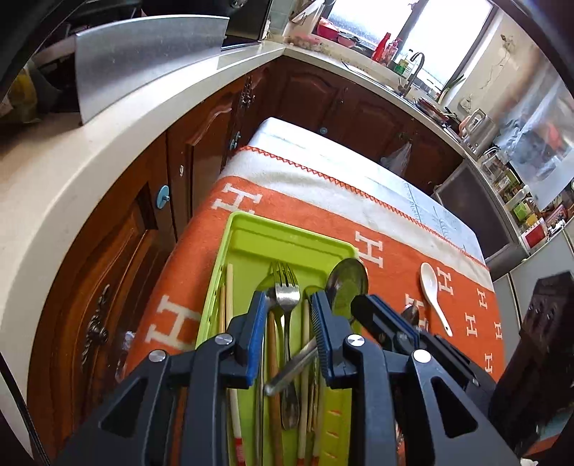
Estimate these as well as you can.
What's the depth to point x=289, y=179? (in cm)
Approximately 29 cm.

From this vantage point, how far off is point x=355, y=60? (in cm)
Point x=355, y=60 sits about 99 cm away.

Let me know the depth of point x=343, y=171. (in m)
Looks like 0.36 m.

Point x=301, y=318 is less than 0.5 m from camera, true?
Yes.

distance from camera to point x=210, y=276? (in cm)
It's 19 cm away.

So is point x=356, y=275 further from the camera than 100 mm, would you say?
Yes.

